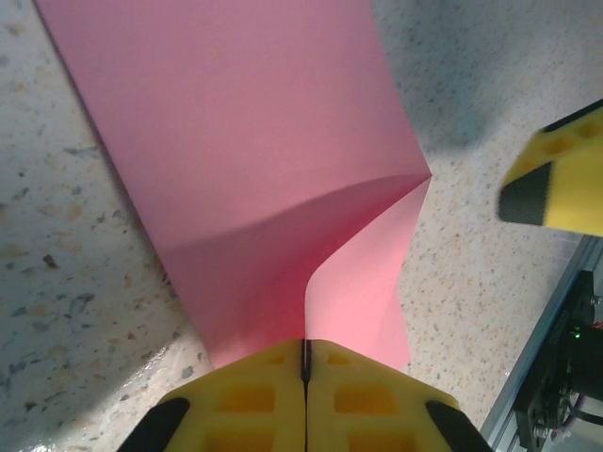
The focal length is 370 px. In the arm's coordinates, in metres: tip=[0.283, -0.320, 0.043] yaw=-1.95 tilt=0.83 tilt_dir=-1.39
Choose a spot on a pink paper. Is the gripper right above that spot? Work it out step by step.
Pink paper: at (250, 120)
Spot straight below the gripper: (241, 328)
Gap right in the image: about 0.004 m
Gap up in the image: about 0.066 m
Image right, in the arm's axes = (cos(yaw), sin(yaw)) = (cos(-1.95), sin(-1.95)) = (-0.370, -0.929)
Image up, in the arm's axes = (-sin(yaw), cos(yaw)) = (0.929, -0.370)
Move = gap right * image right + gap up * image up = 0.004 * (-0.370, -0.929) + 0.066 * (0.929, -0.370) = (0.060, -0.028) m
Target = tip + move = (0.283, -0.320) + (0.060, -0.028) = (0.343, -0.348) m
Length of the move = sqrt(0.060^2 + (-0.028)^2) = 0.066 m
Lined up (within 0.02 m)? 0.066 >= 0.02, so no
